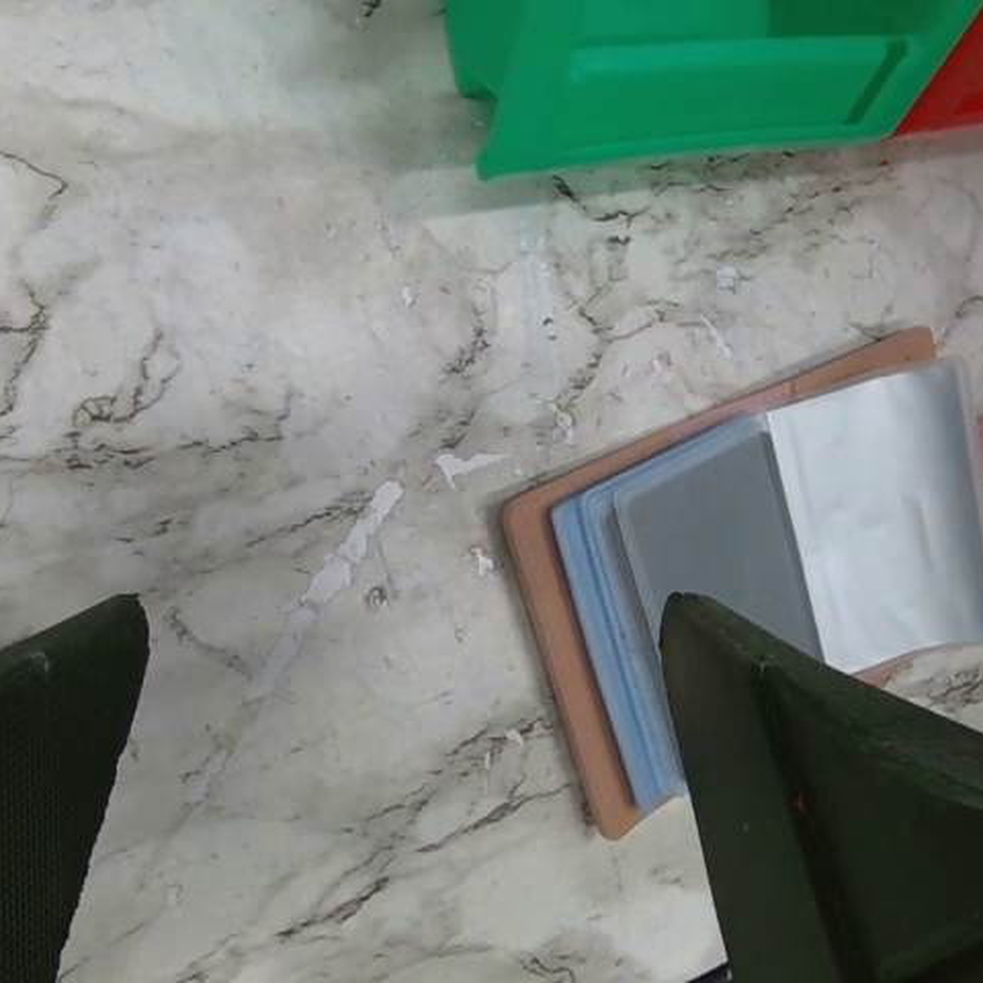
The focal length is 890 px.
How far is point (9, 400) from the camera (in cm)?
18.5
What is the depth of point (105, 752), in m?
0.130
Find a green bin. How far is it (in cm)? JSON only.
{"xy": [621, 80], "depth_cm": 18.5}
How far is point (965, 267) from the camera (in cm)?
29.3
